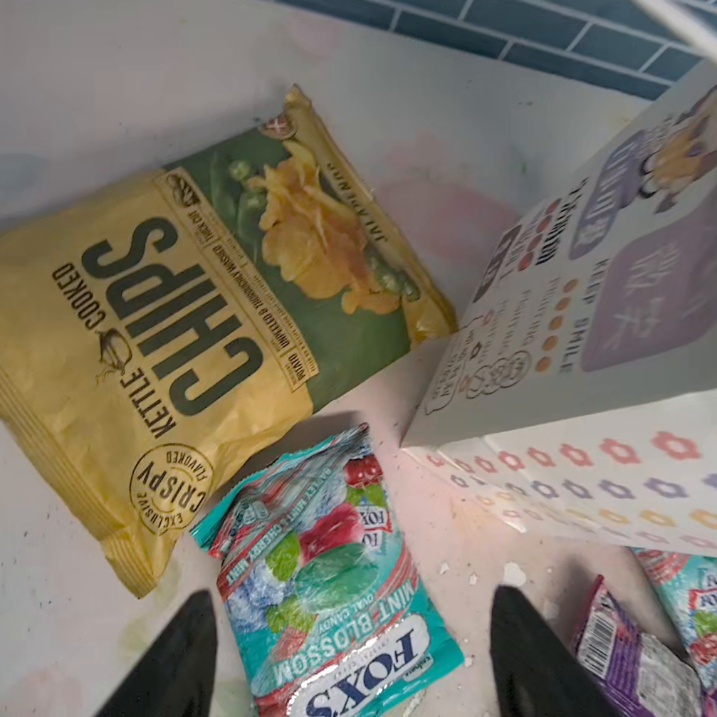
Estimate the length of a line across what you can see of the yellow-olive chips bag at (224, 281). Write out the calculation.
Physical span ≈ 26.3 cm
Opposite edges: (11, 429), (364, 185)
Apparent span = √((364 - 11)² + (429 - 185)²) = 429 px
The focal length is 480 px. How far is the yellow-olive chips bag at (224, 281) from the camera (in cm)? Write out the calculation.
Depth = focal length · physical span / apparent span = 480 · 26.3 / 429 = 29.4 cm
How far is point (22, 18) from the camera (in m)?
0.38
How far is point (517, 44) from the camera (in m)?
0.51
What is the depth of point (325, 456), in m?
0.33
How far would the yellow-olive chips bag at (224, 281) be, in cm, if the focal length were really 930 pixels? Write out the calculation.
Depth = focal length · physical span / apparent span = 930 · 26.3 / 429 = 57.0 cm
